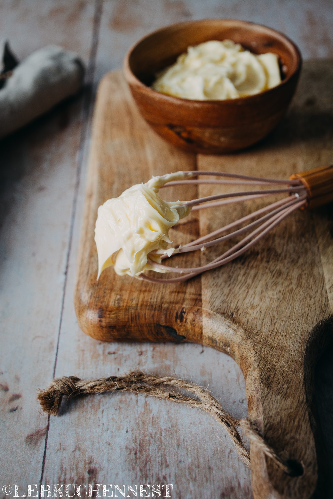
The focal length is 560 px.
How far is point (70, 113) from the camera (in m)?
0.51
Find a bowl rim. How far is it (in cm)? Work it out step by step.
Location: (208, 101)
Edge pixels: (122, 70), (301, 58)
Size in pixels = sqrt((301 - 122)^2 + (70 - 58)^2) = 179 px
Real size: about 12.1 cm
Depth = focal length * real size / size in pixels = 560 * 12.1 / 179 = 37.9 cm
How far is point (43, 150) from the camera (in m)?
0.47
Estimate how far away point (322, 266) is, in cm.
34.3
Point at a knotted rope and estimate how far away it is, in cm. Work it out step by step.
Location: (165, 393)
Edge pixels: (53, 380), (301, 466)
Size in pixels = sqrt((301 - 53)^2 + (466 - 380)^2) = 262 px
Real size: about 15.0 cm
Depth = focal length * real size / size in pixels = 560 * 15.0 / 262 = 32.1 cm
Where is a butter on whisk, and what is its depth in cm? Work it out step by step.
Location: (137, 226)
Edge pixels: (98, 277), (179, 171)
Size in pixels = sqrt((179 - 98)^2 + (277 - 171)^2) = 133 px
Real size: about 7.5 cm
Depth = focal length * real size / size in pixels = 560 * 7.5 / 133 = 31.6 cm
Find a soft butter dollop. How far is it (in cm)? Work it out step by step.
Location: (218, 73)
Edge pixels: (156, 78), (278, 68)
Size in pixels = sqrt((278 - 156)^2 + (78 - 68)^2) = 122 px
Real size: about 8.6 cm
Depth = focal length * real size / size in pixels = 560 * 8.6 / 122 = 39.5 cm
